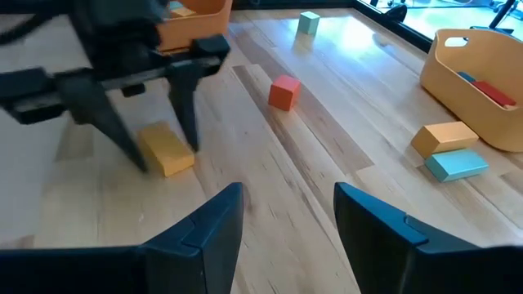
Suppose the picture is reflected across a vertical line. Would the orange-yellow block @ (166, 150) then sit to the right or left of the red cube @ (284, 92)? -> right
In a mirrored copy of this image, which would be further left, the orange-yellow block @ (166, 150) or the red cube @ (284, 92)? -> the red cube
